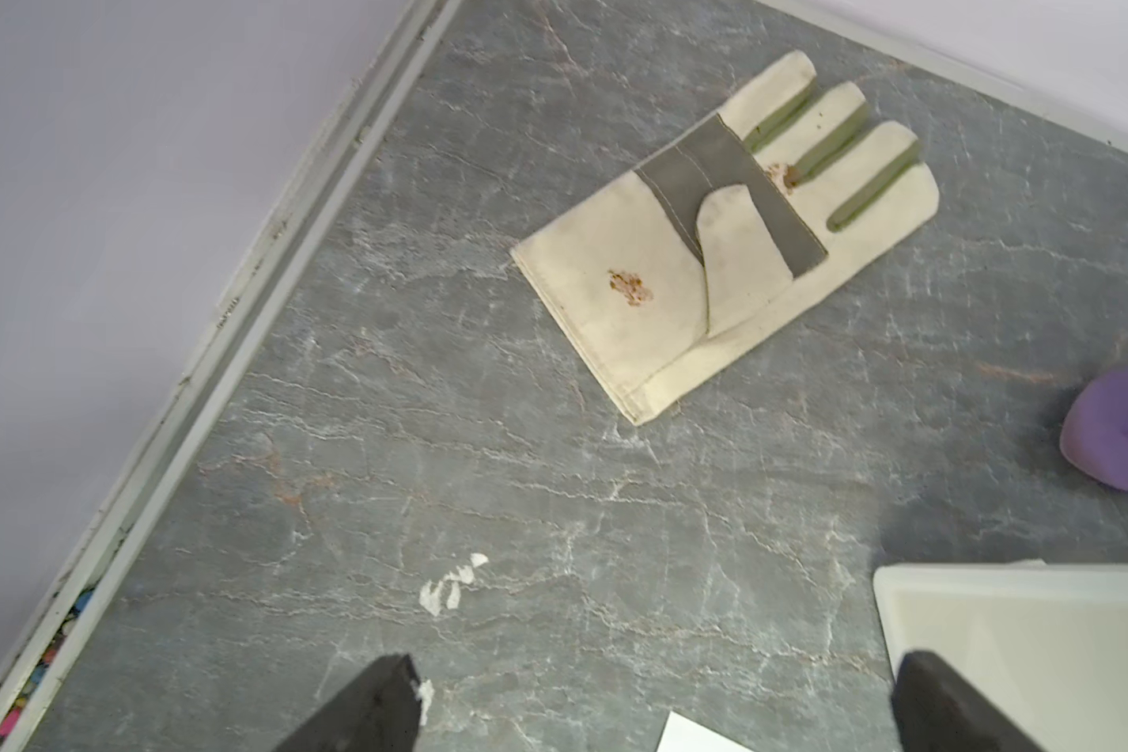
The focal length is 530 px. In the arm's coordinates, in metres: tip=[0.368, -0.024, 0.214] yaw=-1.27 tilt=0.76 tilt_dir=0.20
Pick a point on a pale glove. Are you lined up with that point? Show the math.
Pale glove: at (699, 261)
Where the gripper would land, going straight down: (607, 597)
Error right in the picture ≈ 0.054 m
Error up in the picture ≈ 0.185 m
Picture right, in the arm's axes = (cos(yaw), sin(yaw)) = (cos(-1.27), sin(-1.27)) = (0.296, -0.955)
Picture up, in the arm's axes = (-sin(yaw), cos(yaw)) = (0.955, 0.296)
Move = error right * picture right + error up * picture up = 0.054 * (0.296, -0.955) + 0.185 * (0.955, 0.296) = (0.193, 0.003) m
Target = tip + move = (0.368, -0.024) + (0.193, 0.003) = (0.561, -0.021) m
Length of the move = sqrt(0.193^2 + 0.003^2) = 0.193 m
Lined up (within 0.02 m)? 0.193 >= 0.02, so no
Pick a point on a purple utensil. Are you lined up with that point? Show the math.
Purple utensil: at (1126, 435)
Where the gripper would land, going straight down: (607, 597)
Error right in the picture ≈ 0.309 m
Error up in the picture ≈ 0.083 m
Picture right, in the arm's axes = (cos(yaw), sin(yaw)) = (cos(-1.27), sin(-1.27)) = (0.296, -0.955)
Picture up, in the arm's axes = (-sin(yaw), cos(yaw)) = (0.955, 0.296)
Move = error right * picture right + error up * picture up = 0.309 * (0.296, -0.955) + 0.083 * (0.955, 0.296) = (0.171, -0.271) m
Target = tip + move = (0.368, -0.024) + (0.171, -0.271) = (0.539, -0.295) m
Length of the move = sqrt(0.171^2 + (-0.271)^2) = 0.320 m
Lined up (within 0.02 m)? 0.320 >= 0.02, so no
